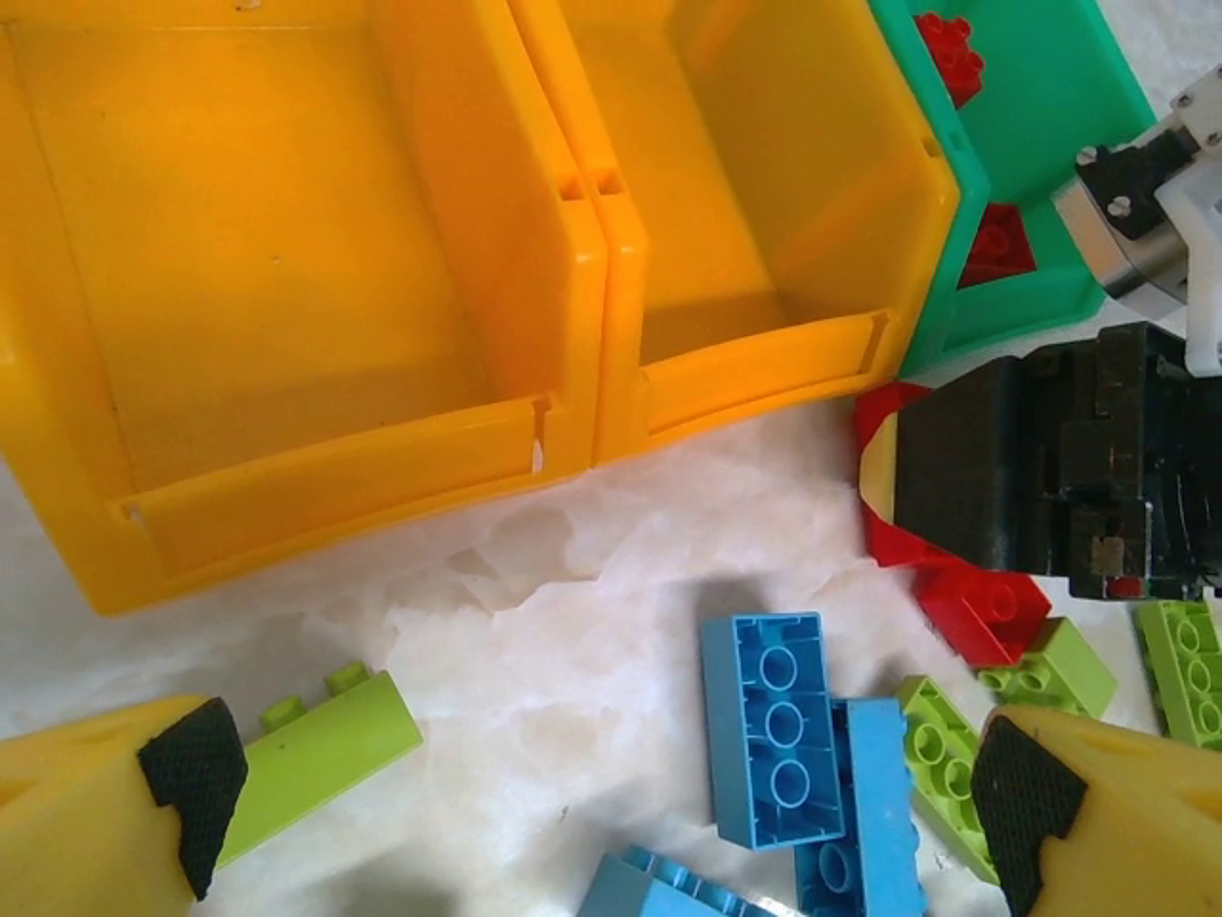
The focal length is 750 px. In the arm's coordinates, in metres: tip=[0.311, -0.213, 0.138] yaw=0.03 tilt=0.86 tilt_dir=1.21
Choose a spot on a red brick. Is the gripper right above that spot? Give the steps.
Red brick: pixel (978, 608)
Where the gripper would land: (419, 724)
Gap right in the image ≈ 0.184 m
Gap up in the image ≈ 0.037 m
Image right, in the arm's axes = (cos(yaw), sin(yaw)) = (cos(0.03), sin(0.03)) = (1.000, 0.030)
Image up, in the arm's axes = (-sin(yaw), cos(yaw)) = (-0.030, 1.000)
Move = gap right · image right + gap up · image up = 0.184 · (1.000, 0.030) + 0.037 · (-0.030, 1.000) = (0.183, 0.043) m
Target = tip + move = (0.311, -0.213) + (0.183, 0.043) = (0.494, -0.170) m
Distance to move = √(0.183² + 0.043²) = 0.188 m
Lined up (within 0.02 m)? 0.188 ≥ 0.02, so no
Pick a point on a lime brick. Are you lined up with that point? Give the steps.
Lime brick: pixel (327, 751)
Where the gripper would land: (419, 724)
Gap right in the image ≈ -0.026 m
Gap up in the image ≈ -0.006 m
Image right, in the arm's axes = (cos(yaw), sin(yaw)) = (cos(0.03), sin(0.03)) = (1.000, 0.030)
Image up, in the arm's axes = (-sin(yaw), cos(yaw)) = (-0.030, 1.000)
Move = gap right · image right + gap up · image up = -0.026 · (1.000, 0.030) + (-0.006) · (-0.030, 1.000) = (-0.026, -0.007) m
Target = tip + move = (0.311, -0.213) + (-0.026, -0.007) = (0.285, -0.220) m
Distance to move = √((-0.026)² + (-0.007)²) = 0.027 m
Lined up (within 0.02 m)? 0.027 ≥ 0.02, so no
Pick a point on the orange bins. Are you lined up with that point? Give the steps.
Orange bins: pixel (289, 287)
Where the gripper would land: (419, 724)
Gap right in the image ≈ -0.048 m
Gap up in the image ≈ 0.121 m
Image right, in the arm's axes = (cos(yaw), sin(yaw)) = (cos(0.03), sin(0.03)) = (1.000, 0.030)
Image up, in the arm's axes = (-sin(yaw), cos(yaw)) = (-0.030, 1.000)
Move = gap right · image right + gap up · image up = -0.048 · (1.000, 0.030) + 0.121 · (-0.030, 1.000) = (-0.052, 0.120) m
Target = tip + move = (0.311, -0.213) + (-0.052, 0.120) = (0.259, -0.093) m
Distance to move = √((-0.052)² + 0.120²) = 0.131 m
Lined up (within 0.02 m)? 0.131 ≥ 0.02, so no
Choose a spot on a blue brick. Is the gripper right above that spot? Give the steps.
Blue brick: pixel (774, 726)
Where the gripper would land: (419, 724)
Gap right in the image ≈ 0.102 m
Gap up in the image ≈ -0.001 m
Image right, in the arm's axes = (cos(yaw), sin(yaw)) = (cos(0.03), sin(0.03)) = (1.000, 0.030)
Image up, in the arm's axes = (-sin(yaw), cos(yaw)) = (-0.030, 1.000)
Move = gap right · image right + gap up · image up = 0.102 · (1.000, 0.030) + (-0.001) · (-0.030, 1.000) = (0.102, 0.002) m
Target = tip + move = (0.311, -0.213) + (0.102, 0.002) = (0.413, -0.211) m
Distance to move = √(0.102² + 0.002²) = 0.102 m
Lined up (within 0.02 m)? 0.102 ≥ 0.02, so no
